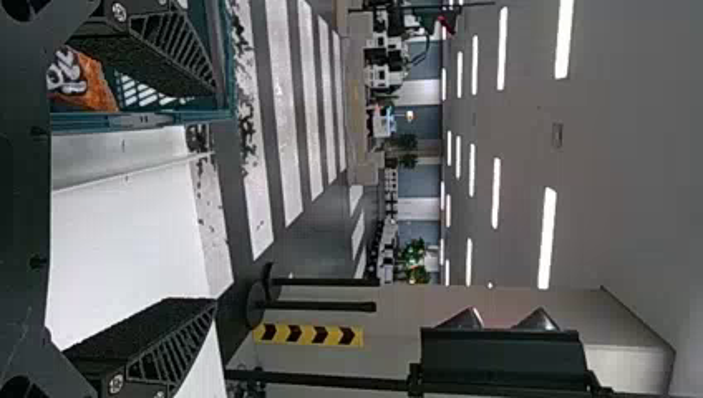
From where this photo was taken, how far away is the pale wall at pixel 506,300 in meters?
2.82 m
